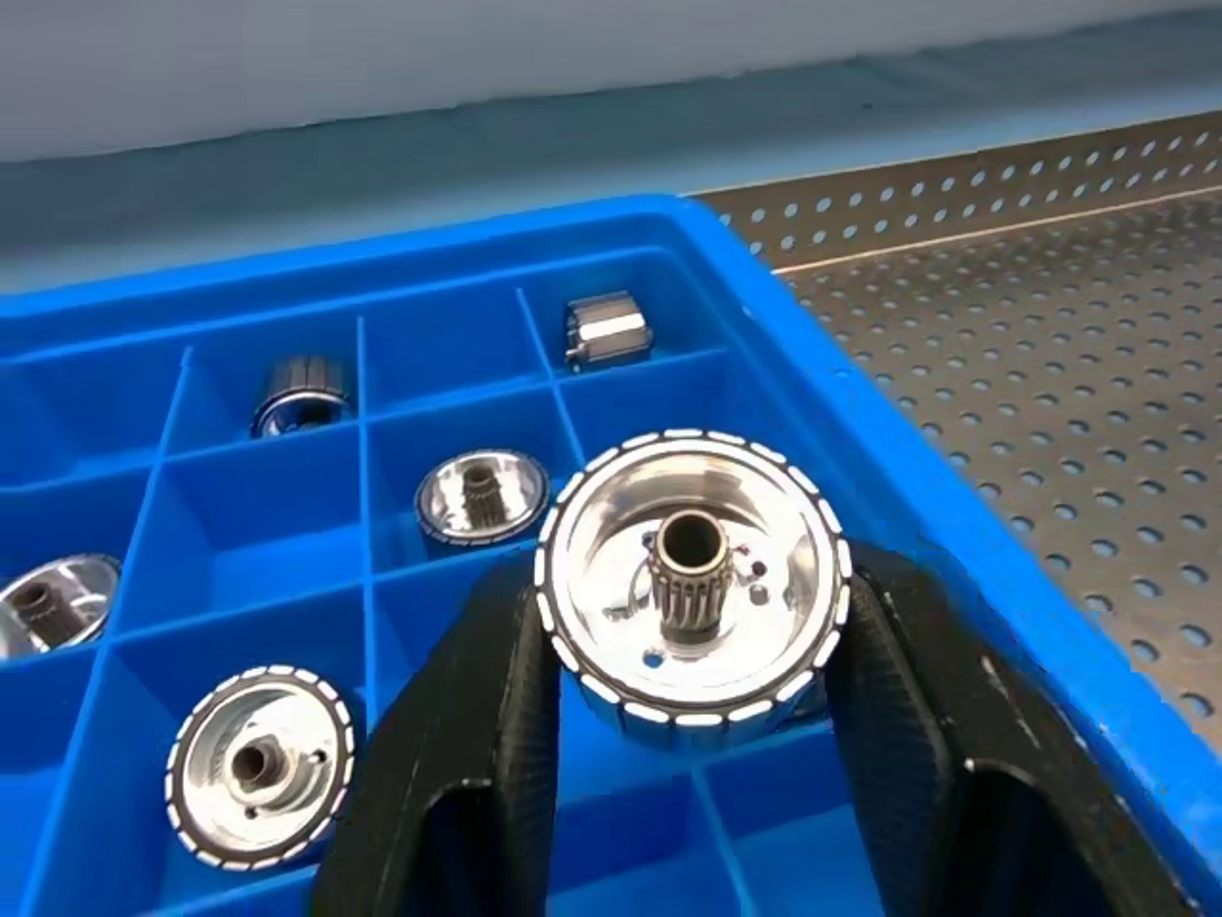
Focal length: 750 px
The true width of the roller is 3.7 cm.
